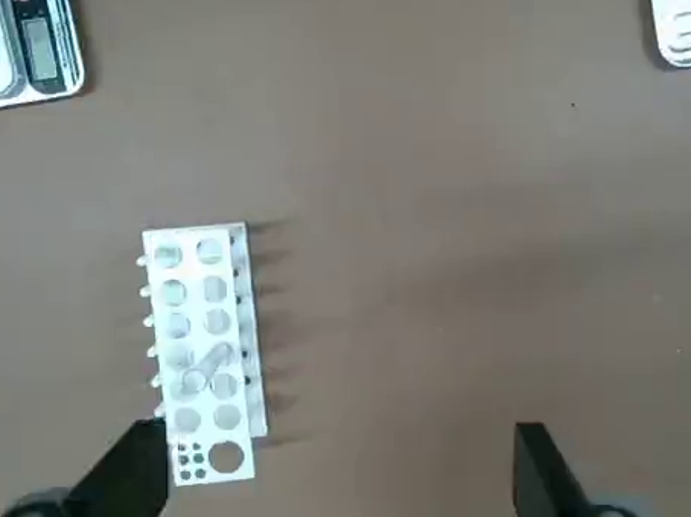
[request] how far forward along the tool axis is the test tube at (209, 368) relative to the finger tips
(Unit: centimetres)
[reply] About 34.3 cm
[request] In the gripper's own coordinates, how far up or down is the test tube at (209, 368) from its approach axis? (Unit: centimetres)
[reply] 10.6 cm down
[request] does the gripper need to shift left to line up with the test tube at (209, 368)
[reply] Yep
